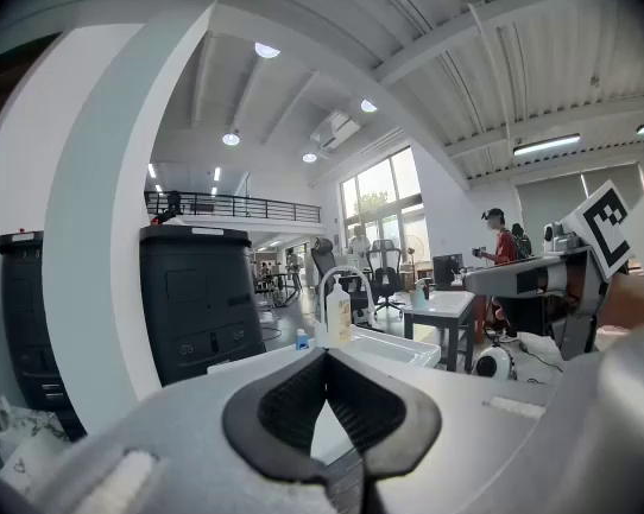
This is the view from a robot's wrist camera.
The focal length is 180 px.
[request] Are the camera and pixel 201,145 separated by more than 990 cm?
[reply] no
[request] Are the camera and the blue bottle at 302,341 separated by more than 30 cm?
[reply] yes
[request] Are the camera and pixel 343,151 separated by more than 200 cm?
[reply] yes
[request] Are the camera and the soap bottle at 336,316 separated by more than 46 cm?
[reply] yes
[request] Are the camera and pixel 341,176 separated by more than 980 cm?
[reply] no
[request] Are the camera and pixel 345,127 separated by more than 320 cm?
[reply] yes
